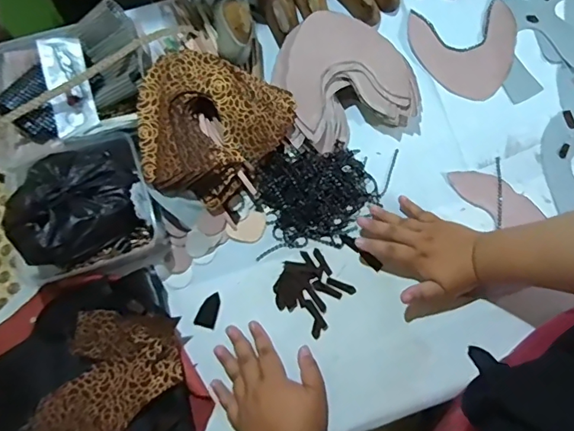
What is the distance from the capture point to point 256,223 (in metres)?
0.666

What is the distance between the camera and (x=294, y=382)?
0.583m

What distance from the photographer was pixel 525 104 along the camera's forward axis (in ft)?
2.041

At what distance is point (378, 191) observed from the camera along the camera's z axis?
0.638 meters

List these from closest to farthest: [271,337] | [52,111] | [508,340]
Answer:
[508,340] → [271,337] → [52,111]

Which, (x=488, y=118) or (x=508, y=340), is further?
(x=488, y=118)

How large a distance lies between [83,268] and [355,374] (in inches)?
13.92

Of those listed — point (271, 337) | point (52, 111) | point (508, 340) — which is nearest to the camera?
point (508, 340)

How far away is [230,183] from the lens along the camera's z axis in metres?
0.640

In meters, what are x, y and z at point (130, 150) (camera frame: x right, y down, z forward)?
(-0.193, -0.086, 0.652)

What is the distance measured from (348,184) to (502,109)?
254 mm

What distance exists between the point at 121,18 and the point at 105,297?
0.372 metres

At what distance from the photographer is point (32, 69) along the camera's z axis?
0.712 metres

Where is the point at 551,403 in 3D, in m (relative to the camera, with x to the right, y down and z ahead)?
(0.154, 0.110, 0.257)

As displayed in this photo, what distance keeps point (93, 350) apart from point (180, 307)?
0.331ft

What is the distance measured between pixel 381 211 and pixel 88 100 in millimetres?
436

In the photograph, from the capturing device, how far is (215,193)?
25.19 inches

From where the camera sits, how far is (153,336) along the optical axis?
615 millimetres

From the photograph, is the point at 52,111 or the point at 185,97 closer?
the point at 185,97

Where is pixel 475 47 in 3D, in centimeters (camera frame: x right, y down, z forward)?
(28.7, -25.5, 65.2)

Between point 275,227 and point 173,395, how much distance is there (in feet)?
0.743

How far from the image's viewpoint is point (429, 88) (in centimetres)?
65.5
